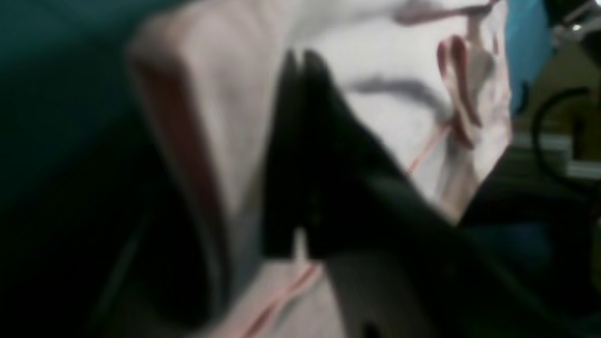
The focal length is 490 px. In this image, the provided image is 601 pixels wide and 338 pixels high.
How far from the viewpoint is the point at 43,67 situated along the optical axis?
0.545 feet

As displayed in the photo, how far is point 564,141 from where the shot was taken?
1009 mm

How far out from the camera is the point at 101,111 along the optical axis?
0.188 metres

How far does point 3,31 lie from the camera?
15.3 centimetres

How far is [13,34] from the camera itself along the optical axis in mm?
156

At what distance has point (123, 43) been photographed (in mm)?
191

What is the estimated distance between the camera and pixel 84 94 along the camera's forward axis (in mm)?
180

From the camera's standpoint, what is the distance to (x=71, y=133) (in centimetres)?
17.8

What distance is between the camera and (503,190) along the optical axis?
3.522 ft
